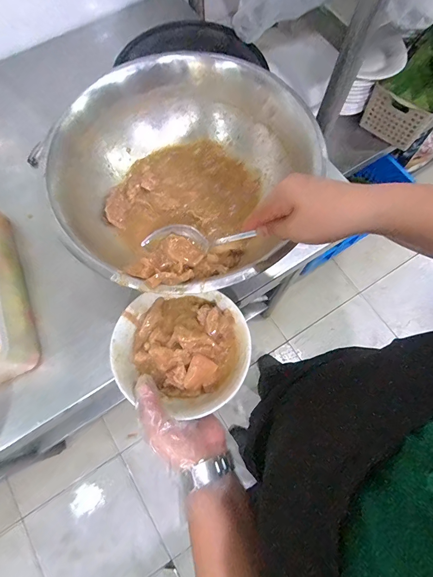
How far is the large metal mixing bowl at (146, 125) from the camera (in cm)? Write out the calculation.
Endpoints: (27, 159), (327, 159)
Actual span ≈ 44.1 cm
Apparent span = 327 - 27 = 300 px
Focal length ≈ 320 px
Distance = focal length · actual span / apparent span = 320 · 44.1 / 300 = 47.0 cm
